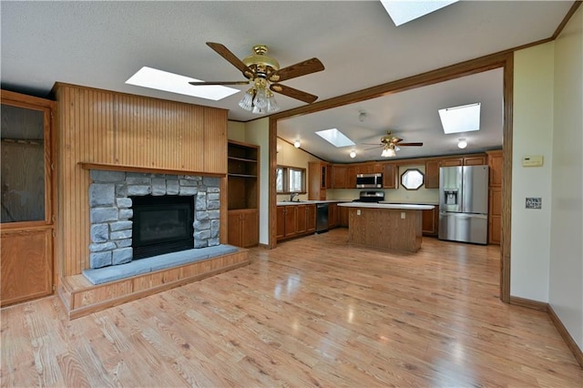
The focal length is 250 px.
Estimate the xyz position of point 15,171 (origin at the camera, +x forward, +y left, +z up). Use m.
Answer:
(2.87, 3.16, 0.26)

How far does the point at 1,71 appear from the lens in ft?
8.71

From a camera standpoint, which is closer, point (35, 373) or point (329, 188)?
point (35, 373)

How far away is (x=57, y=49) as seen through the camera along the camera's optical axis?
7.72ft

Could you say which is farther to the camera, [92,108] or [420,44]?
[92,108]

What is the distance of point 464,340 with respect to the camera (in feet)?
6.69

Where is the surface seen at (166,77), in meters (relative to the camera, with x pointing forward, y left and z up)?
(3.45, 1.72, 1.60)

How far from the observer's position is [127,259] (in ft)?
10.8

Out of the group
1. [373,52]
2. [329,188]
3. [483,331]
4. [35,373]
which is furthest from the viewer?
[329,188]

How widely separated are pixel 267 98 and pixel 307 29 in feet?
2.25

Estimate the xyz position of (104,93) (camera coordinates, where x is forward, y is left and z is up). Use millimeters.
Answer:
(3254, 2425, 1304)

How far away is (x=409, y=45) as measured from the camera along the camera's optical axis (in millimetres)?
2486

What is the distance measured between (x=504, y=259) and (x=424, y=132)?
3.57 metres

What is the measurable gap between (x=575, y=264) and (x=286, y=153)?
234 inches

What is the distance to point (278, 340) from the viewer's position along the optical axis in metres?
2.05

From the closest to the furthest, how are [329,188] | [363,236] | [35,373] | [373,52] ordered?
[35,373], [373,52], [363,236], [329,188]

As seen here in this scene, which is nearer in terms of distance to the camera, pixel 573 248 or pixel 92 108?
pixel 573 248

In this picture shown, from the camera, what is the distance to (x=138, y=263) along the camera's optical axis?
321cm

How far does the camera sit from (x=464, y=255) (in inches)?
186

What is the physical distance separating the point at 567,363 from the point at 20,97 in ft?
18.4

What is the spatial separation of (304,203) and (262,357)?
4.89m

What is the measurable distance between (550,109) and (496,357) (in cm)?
233

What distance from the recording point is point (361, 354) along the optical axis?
6.13ft
